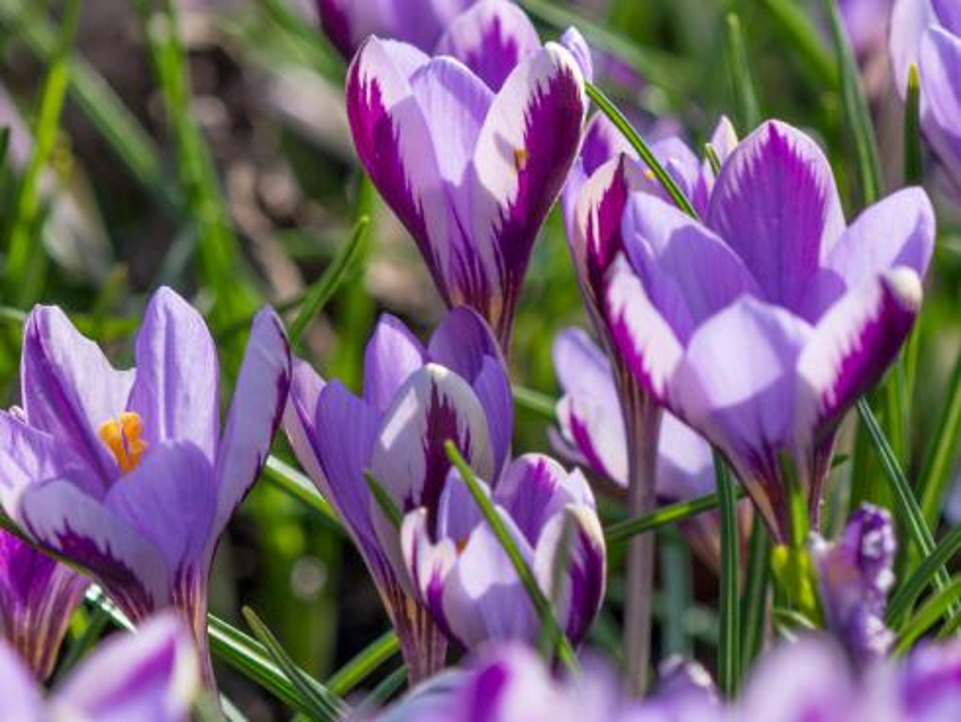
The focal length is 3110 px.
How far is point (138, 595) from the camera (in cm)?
39.2
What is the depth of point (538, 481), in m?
0.393
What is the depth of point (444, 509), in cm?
38.7
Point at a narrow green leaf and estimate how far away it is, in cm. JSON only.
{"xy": [728, 583], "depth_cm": 41.0}
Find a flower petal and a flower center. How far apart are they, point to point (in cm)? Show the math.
Flower petal: at (252, 414), depth ≈ 38.7 cm
Flower center: at (124, 440), depth ≈ 40.3 cm
Difference across the image ≈ 1.8 cm
Depth difference = 40.3 - 38.7 = 1.6 cm
Straight-line distance = √(difference across the image² + depth difference²) = √(1.8² + 1.6²) = 2.4 cm
